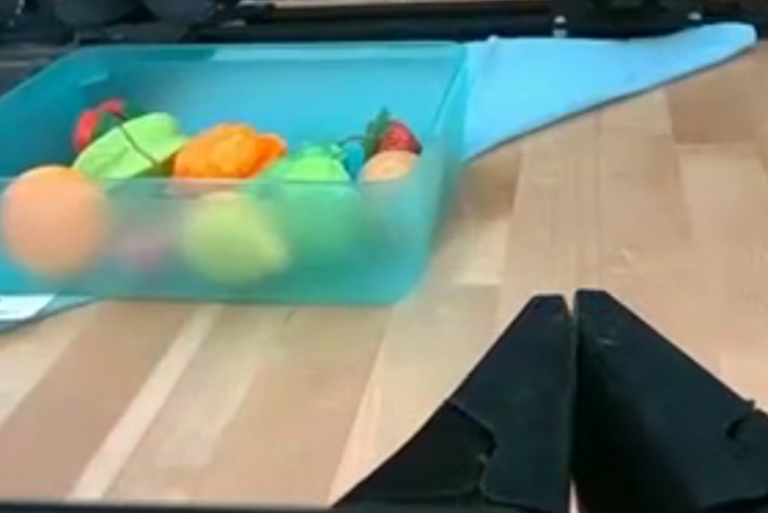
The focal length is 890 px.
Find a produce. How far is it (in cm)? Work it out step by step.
Location: (229, 154)
Opposite edges: (176, 152), (283, 152)
Span in pixels = 283 − 176 = 107 px
Real span ≈ 5.7 cm
Depth = focal length × real span / span in pixels = 890 × 5.7 / 107 = 47.4 cm
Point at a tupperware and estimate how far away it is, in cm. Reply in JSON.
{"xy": [204, 234], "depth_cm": 39.3}
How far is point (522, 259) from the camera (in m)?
0.434
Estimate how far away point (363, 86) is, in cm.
54.9
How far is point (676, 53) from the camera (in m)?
0.669
